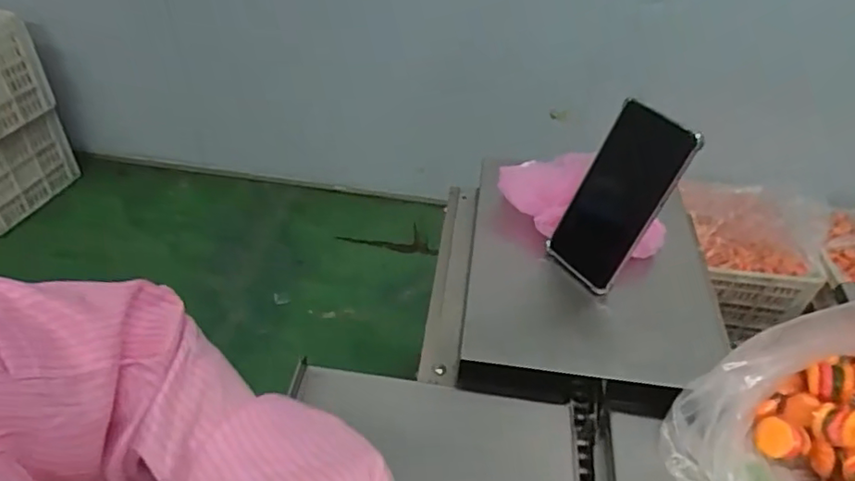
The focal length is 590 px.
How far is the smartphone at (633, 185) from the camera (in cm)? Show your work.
Edges: (667, 117), (577, 280)
Actual size parallel to the image plane ~ 17.0 cm
Size in pixels = sqrt((667 - 577)**2 + (280 - 117)**2) = 186 px
Depth = focal length * actual size / size in pixels = 590 * 17.0 / 186 = 53.9 cm
